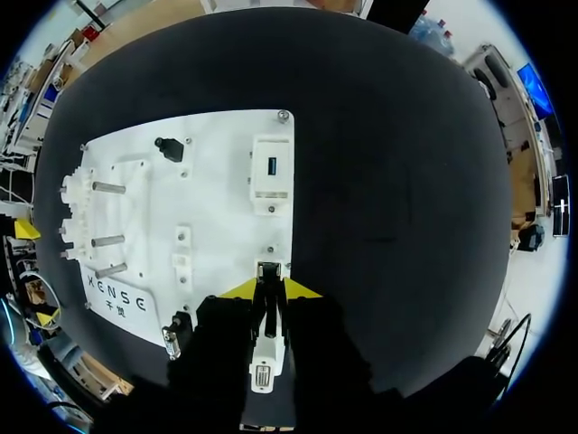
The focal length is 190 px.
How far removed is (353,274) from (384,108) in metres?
0.167

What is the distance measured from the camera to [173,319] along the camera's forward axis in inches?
5.11

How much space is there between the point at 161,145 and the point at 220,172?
56mm

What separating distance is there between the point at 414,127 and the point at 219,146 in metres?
0.201

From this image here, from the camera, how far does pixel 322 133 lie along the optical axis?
0.512ft

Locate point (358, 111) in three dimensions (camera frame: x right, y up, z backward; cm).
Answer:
(7.6, 9.7, -15.5)

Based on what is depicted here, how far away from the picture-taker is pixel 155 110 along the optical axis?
16.0cm

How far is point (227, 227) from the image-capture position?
151 mm

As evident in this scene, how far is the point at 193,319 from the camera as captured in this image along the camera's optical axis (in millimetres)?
150

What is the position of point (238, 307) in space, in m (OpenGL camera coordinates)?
(-0.019, -0.046, -0.082)

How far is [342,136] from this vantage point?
0.156 metres

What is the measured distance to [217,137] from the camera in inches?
5.98

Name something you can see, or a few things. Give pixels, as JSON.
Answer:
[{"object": "Ethernet plug", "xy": [267, 336]}, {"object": "small square socket", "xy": [269, 269]}]

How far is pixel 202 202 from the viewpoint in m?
0.151
